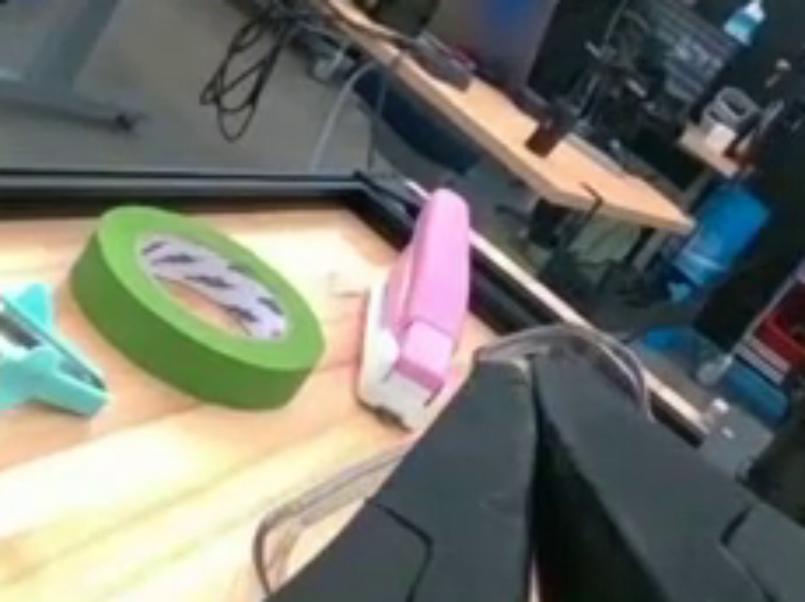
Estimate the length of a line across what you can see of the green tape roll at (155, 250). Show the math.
Physical span ~ 11.1 cm
Edges: (89, 245), (305, 374)
Apparent span = sqrt((305 - 89)**2 + (374 - 245)**2) = 252 px
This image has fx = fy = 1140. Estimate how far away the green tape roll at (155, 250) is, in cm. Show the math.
Distance = focal length * physical span / apparent span = 1140 * 11.1 / 252 = 50.2 cm
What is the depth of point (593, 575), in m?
0.080
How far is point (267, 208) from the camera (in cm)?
73.8
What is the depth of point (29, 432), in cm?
40.3
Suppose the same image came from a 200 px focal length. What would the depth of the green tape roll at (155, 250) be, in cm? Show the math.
Distance = focal length * physical span / apparent span = 200 * 11.1 / 252 = 8.8 cm
